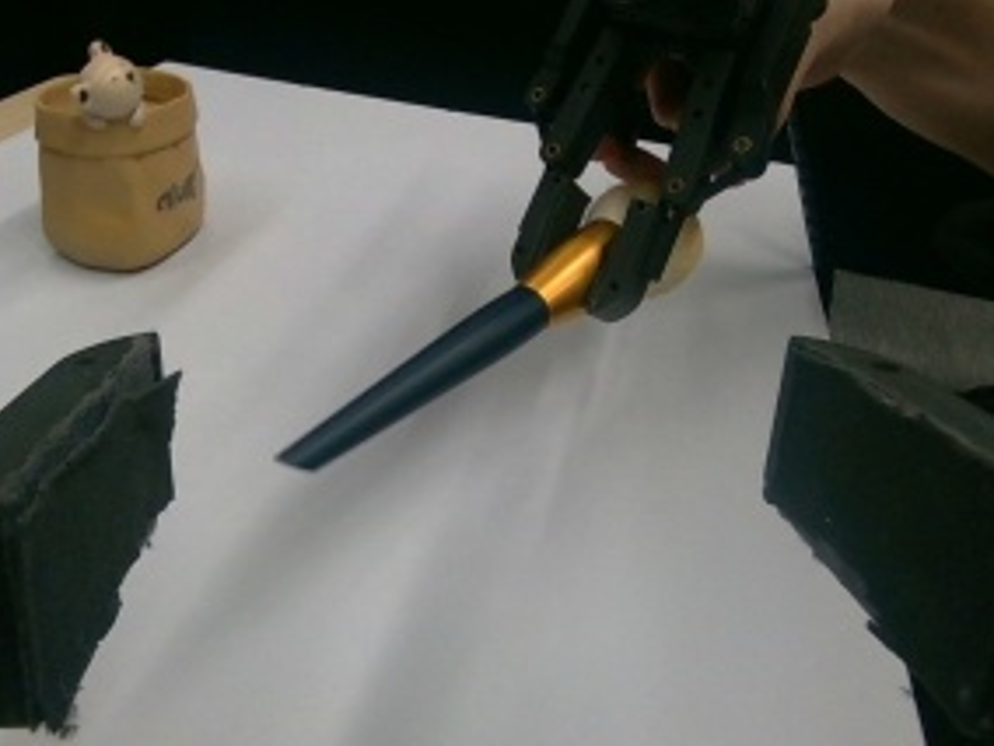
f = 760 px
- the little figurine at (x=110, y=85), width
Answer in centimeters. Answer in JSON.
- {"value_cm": 2.6}
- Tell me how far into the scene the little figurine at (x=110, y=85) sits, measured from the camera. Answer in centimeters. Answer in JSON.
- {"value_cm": 32.3}
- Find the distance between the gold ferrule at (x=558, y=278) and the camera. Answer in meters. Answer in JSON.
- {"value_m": 0.243}
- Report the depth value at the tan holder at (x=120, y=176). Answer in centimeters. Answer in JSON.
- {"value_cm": 35.0}
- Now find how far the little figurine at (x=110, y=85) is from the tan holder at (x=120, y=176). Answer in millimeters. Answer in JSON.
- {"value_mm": 43}
